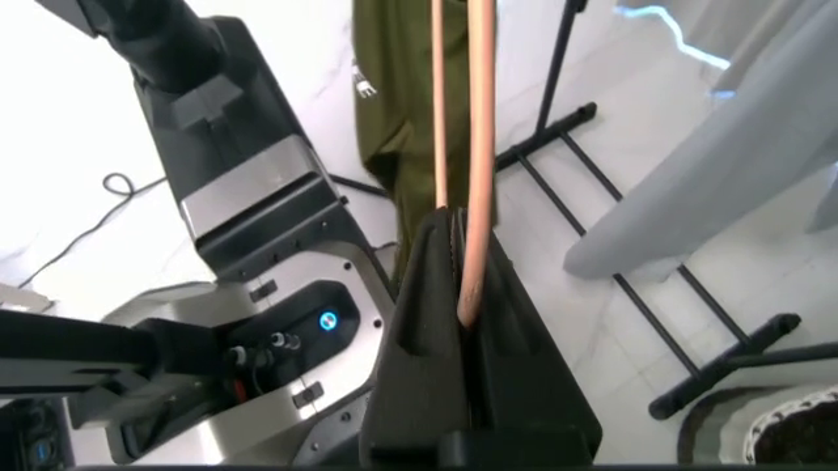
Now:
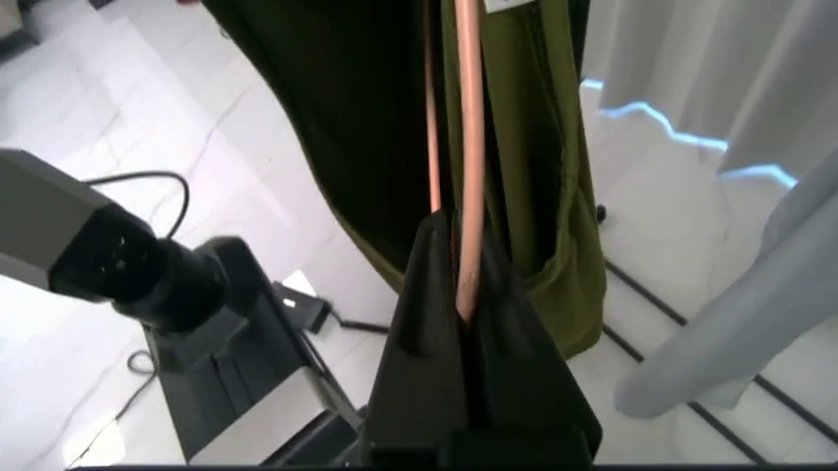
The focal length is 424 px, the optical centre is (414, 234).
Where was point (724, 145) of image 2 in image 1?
[726, 65]
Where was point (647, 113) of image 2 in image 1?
[662, 19]
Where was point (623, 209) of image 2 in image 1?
[615, 113]
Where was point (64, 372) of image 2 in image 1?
[37, 183]
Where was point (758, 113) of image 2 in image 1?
[770, 31]
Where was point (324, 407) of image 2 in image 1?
[309, 169]
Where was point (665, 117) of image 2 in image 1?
[679, 26]
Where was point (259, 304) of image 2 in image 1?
[256, 80]
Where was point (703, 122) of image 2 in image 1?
[713, 38]
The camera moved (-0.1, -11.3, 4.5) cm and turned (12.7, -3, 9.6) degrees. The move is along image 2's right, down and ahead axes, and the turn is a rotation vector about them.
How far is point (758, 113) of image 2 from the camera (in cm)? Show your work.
Match in image 1: (770, 31)
Lens distortion: too large to triangulate
Depth by eye ≈ 105.8 cm
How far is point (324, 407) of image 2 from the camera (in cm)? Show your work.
Match in image 1: (309, 169)
Lens distortion: small
Corrected for the turn = (309, 169) rotated by (-12.7, 3, -9.6) degrees = (331, 280)
Shift in y = 280 - 407 = -127 px
Pixels from centre = 280 - 234 = 46 px
Depth = (focal length * move down - pixels from centre * move ahead) / shift = (424 * (-11.3) - 46 * 4.5) / (-127) = (-4791.2 - 207) / (-127) = -4998.2 / (-127) = 39.4 cm
